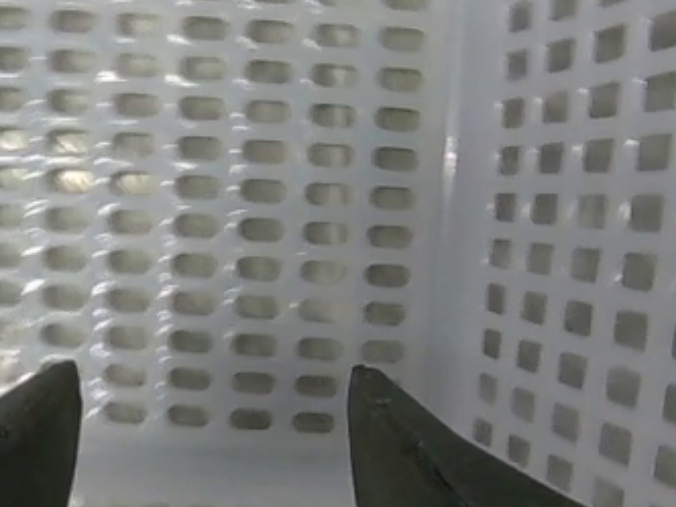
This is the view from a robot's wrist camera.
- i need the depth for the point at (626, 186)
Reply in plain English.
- 5.9 in from the camera.
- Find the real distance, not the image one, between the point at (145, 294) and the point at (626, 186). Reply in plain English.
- Estimated: 4.4 in.
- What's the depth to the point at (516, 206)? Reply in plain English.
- The camera is 7.2 in from the point at (516, 206).
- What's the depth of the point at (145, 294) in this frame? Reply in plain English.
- Close to 7.7 in.
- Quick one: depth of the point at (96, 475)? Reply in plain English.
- It's 7.8 in away.
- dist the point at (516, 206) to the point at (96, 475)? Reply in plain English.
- Roughly 4.8 in in a straight line.
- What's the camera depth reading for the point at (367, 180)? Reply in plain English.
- Its depth is about 7.8 in.
